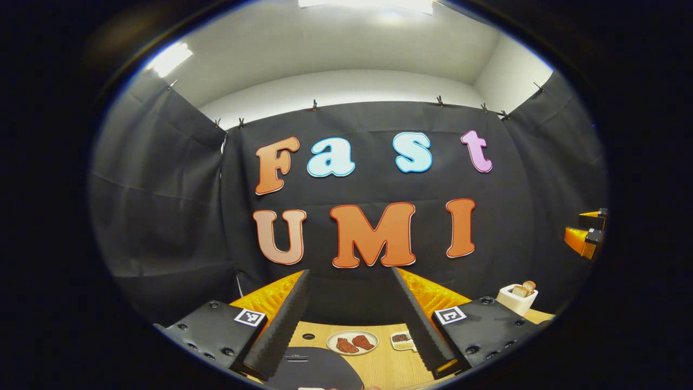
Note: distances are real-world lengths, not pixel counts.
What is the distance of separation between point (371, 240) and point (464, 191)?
1.644ft

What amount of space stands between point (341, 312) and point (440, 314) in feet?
2.557

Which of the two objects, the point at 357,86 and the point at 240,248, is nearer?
the point at 240,248

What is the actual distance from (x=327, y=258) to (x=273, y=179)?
52.1 centimetres

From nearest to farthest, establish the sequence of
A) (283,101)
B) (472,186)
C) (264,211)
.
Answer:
(472,186) → (264,211) → (283,101)

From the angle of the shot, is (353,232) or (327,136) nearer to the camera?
(353,232)

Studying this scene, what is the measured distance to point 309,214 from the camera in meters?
0.751

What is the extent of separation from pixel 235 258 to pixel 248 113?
4.660 ft

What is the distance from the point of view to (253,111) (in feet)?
4.177

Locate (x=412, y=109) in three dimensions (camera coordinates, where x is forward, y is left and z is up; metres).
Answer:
(0.800, -0.371, 0.561)

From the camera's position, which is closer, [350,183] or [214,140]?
[350,183]

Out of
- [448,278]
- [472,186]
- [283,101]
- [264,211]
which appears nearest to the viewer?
[448,278]

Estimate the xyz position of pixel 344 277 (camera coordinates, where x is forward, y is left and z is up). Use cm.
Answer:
(66.1, 0.7, -38.0)

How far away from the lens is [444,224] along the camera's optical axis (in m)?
0.643

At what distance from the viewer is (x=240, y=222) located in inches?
34.41

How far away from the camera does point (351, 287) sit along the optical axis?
25.48 inches

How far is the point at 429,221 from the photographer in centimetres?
65.4

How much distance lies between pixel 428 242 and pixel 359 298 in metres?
0.402

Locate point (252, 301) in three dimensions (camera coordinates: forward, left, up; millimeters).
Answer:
(86, 65, -82)

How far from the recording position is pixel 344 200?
0.727 m

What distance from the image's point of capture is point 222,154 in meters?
0.916

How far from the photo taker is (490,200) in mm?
638

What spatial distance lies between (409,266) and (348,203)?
1.299 ft
